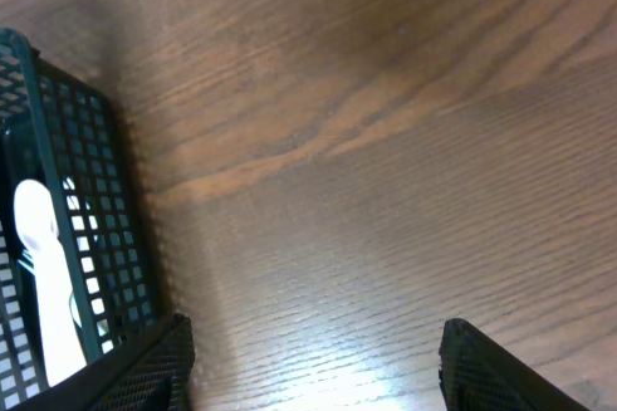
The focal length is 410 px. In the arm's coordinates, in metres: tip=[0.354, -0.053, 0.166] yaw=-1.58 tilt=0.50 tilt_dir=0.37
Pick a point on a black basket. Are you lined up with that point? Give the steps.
Black basket: pixel (14, 123)
Where the gripper would land: (368, 260)
Error right in the image ≈ -0.270 m
Error up in the image ≈ 0.100 m
Image right, in the arm's axes = (cos(yaw), sin(yaw)) = (cos(-1.58), sin(-1.58)) = (-0.009, -1.000)
Image up, in the arm's axes = (-sin(yaw), cos(yaw)) = (1.000, -0.009)
Move = error right × image right + error up × image up = -0.270 × (-0.009, -1.000) + 0.100 × (1.000, -0.009) = (0.102, 0.269) m
Target = tip + move = (0.354, -0.053) + (0.102, 0.269) = (0.456, 0.216) m
Length of the move = √(0.102² + 0.269²) = 0.288 m
Lined up (within 0.02 m)? 0.288 ≥ 0.02, so no
